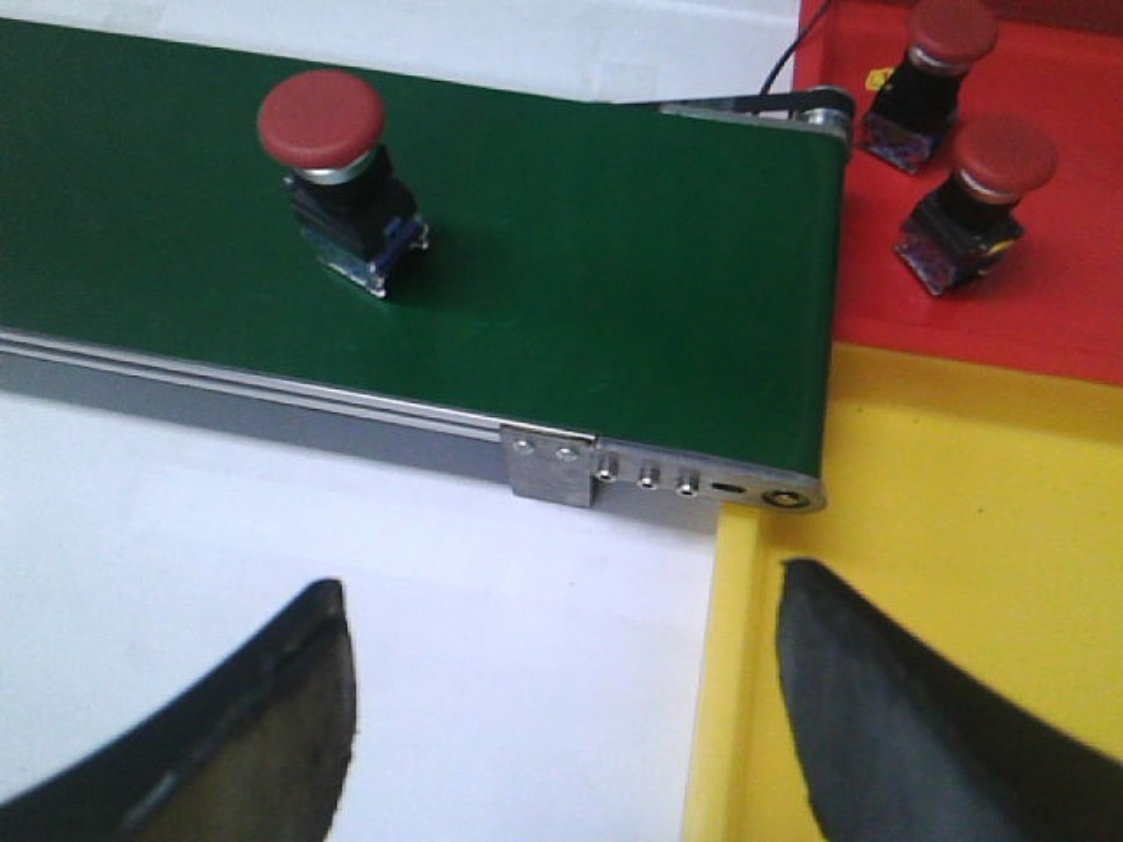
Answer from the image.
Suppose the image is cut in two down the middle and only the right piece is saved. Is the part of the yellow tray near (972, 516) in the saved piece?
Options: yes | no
yes
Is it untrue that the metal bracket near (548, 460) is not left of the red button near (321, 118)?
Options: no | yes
no
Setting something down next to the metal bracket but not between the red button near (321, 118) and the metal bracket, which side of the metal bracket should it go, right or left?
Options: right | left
right
